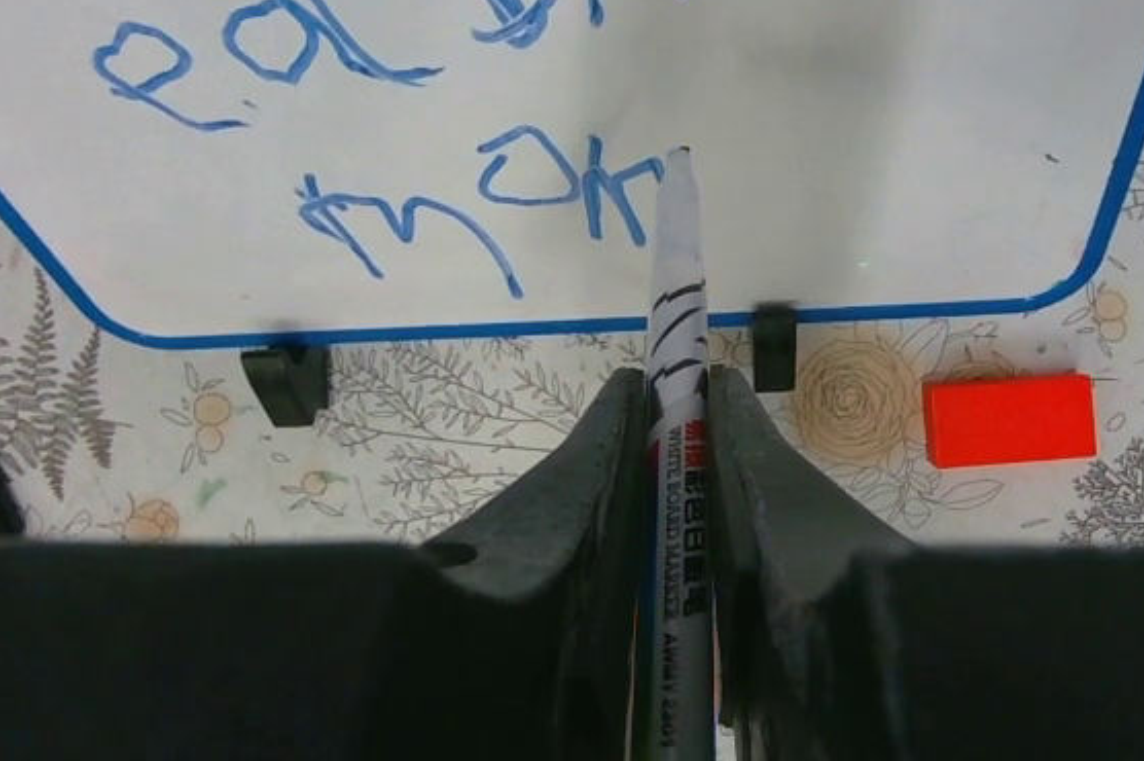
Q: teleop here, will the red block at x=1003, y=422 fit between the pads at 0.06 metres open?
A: Yes.
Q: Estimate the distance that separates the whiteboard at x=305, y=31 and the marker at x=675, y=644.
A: Taking depth into account, the whiteboard at x=305, y=31 and the marker at x=675, y=644 are 0.160 metres apart.
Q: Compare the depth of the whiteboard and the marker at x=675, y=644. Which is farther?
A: Depth comparison of the whiteboard and the marker at x=675, y=644: the farther is the whiteboard.
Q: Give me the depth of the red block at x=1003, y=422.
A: Judging by eye, the red block at x=1003, y=422 is 0.275 metres from the camera.
